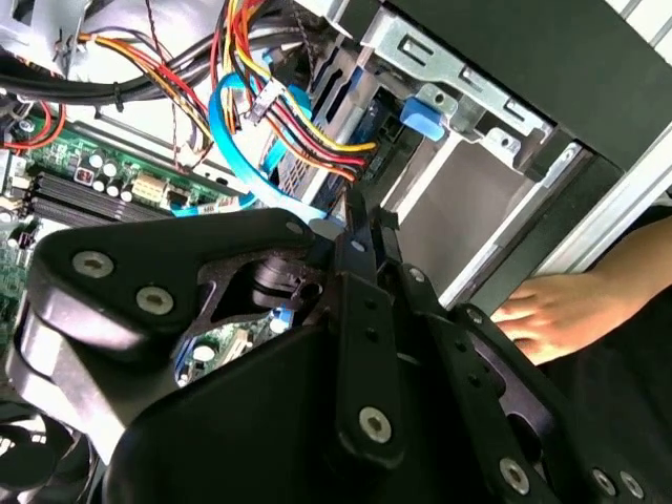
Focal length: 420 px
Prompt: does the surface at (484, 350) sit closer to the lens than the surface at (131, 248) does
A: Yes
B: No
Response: B

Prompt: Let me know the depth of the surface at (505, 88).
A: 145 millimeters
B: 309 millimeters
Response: A

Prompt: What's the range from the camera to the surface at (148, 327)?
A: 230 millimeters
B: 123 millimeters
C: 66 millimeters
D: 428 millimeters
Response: C

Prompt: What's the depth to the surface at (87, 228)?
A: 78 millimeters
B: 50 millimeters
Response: A

